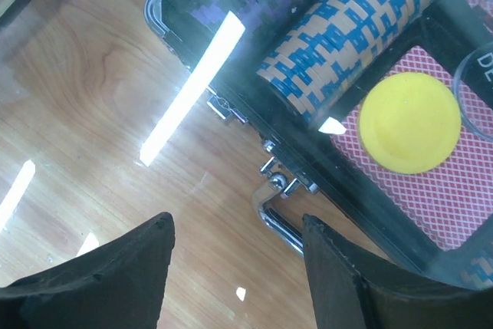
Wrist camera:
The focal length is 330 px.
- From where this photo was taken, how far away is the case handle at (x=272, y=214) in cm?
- roughly 18.4 cm
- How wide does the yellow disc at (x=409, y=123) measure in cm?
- roughly 5.0 cm
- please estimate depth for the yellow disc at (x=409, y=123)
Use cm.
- roughly 15.9 cm
